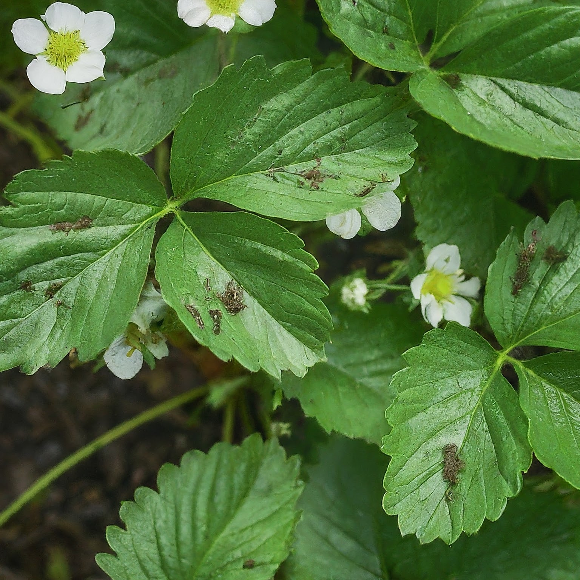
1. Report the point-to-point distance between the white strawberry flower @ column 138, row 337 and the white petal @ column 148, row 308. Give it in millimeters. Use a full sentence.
The white strawberry flower @ column 138, row 337 and the white petal @ column 148, row 308 are 8 millimeters apart.
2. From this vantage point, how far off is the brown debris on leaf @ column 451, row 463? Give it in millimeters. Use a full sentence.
Along the camera's viewing axis, the brown debris on leaf @ column 451, row 463 is 187 millimeters out.
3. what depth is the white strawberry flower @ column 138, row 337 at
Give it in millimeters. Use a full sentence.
From the viewpoint of this photo, the white strawberry flower @ column 138, row 337 is 196 millimeters away.
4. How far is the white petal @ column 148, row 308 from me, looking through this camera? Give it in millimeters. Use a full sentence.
The camera sees the white petal @ column 148, row 308 at a depth of 192 millimeters.
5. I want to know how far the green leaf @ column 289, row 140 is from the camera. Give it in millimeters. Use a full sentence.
The picture puts the green leaf @ column 289, row 140 at a depth of 185 millimeters.
